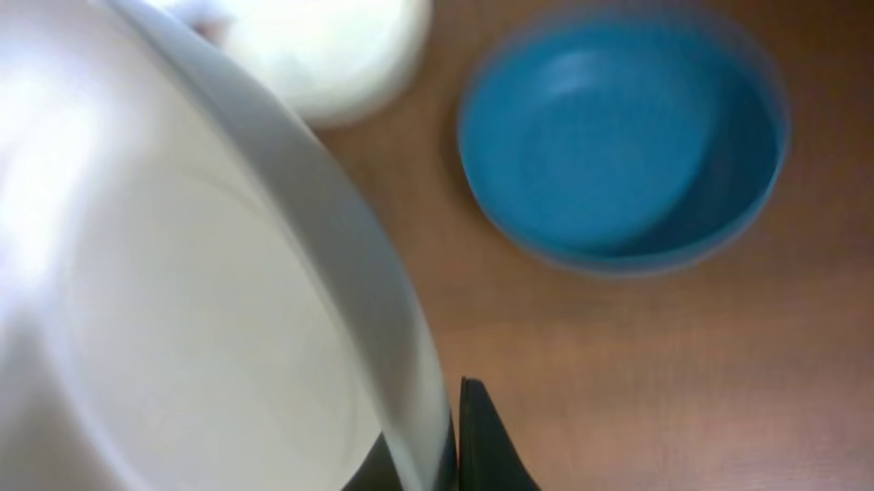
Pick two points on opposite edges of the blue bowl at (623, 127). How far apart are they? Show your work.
Real span: about 20.1 cm
Opposite edges: (461, 148), (787, 141)
Span in pixels = sqrt((787 - 461)^2 + (148 - 141)^2) = 326 px
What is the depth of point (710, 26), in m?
0.362
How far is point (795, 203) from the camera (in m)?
0.300
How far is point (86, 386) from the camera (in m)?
0.154
